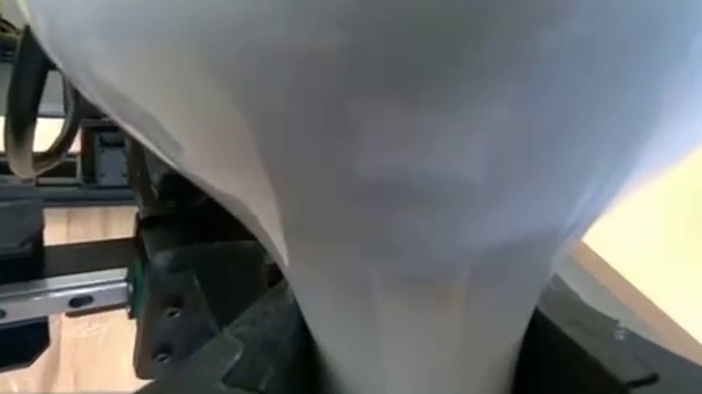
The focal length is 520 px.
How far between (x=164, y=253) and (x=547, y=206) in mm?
113

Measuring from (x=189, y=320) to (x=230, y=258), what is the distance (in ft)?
0.069

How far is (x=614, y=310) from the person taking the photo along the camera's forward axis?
0.527 metres

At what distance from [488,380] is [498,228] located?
0.031 metres

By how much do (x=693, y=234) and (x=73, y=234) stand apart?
0.715 m

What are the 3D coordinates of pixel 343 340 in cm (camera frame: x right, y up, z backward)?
(-0.1, -2.1, -7.6)

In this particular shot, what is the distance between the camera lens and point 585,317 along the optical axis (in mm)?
76

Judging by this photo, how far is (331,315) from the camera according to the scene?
7.4cm

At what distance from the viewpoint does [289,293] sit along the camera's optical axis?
0.283ft

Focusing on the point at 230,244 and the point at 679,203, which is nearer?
the point at 230,244

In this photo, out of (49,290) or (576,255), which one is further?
(576,255)

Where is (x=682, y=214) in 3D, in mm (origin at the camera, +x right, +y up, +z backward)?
(451, -24, -688)

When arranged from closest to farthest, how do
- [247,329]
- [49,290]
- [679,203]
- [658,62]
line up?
[658,62], [247,329], [49,290], [679,203]

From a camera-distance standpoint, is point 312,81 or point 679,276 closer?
point 312,81

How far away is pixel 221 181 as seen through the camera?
65mm

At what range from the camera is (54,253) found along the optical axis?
144mm

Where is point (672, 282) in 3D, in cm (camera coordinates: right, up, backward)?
(33.9, -9.0, -53.3)

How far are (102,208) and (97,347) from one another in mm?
181

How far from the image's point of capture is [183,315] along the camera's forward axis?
14.7 centimetres

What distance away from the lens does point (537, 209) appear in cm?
6.0

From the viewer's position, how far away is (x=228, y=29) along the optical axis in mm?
50

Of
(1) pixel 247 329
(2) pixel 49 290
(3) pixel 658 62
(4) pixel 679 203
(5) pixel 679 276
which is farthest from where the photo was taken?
(4) pixel 679 203
